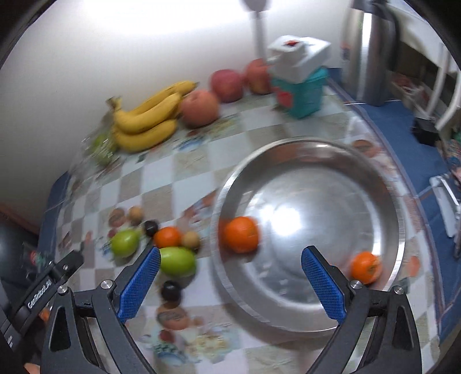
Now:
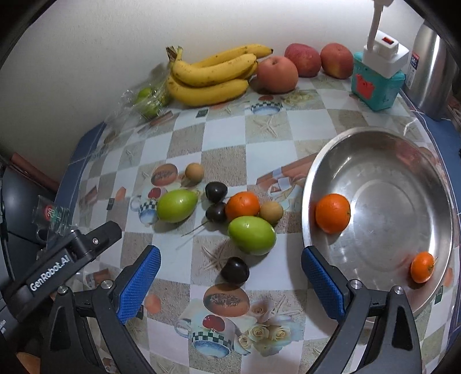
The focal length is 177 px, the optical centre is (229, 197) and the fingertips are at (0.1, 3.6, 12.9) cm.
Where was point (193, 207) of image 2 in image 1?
[138, 243]
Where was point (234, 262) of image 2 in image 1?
[167, 285]
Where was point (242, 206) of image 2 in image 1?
[165, 239]
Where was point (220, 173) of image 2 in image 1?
[156, 211]
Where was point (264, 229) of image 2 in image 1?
[183, 256]
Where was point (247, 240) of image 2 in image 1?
[170, 267]
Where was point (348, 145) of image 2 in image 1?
[259, 165]
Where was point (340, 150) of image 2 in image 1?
[249, 171]
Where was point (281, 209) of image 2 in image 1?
[197, 237]
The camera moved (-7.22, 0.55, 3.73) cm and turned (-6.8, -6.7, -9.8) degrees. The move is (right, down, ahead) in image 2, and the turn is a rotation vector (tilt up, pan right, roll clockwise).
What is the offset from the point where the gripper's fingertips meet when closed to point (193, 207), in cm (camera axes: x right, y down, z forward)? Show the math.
In image 1: (138, 243)
Lens distortion: too large to triangulate
Depth ≈ 21.5 cm
Right of the camera = (x - centre x) × depth / focal length = (193 - 229) × 21.5 / 177 = -4.4 cm
Down from the camera = (y - centre y) × depth / focal length = (207 - 197) × 21.5 / 177 = 1.2 cm
Offset = (right, down, depth) - fingertips = (-4.4, 1.2, 21.5) - (0.1, 3.6, 12.9) = (-4.5, -2.4, 8.6) cm
Between the fingers? no
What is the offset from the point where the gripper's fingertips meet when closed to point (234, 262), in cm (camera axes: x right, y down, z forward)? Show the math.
In image 1: (167, 285)
Lens distortion: too large to triangulate
Depth ≈ 16.7 cm
Right of the camera ≈ 0.5 cm
Down from the camera ≈ 6.4 cm
Offset = (right, down, depth) - fingertips = (0.5, 6.4, 16.7) - (0.1, 3.6, 12.9) = (0.4, 2.8, 3.8) cm
Between the fingers? no
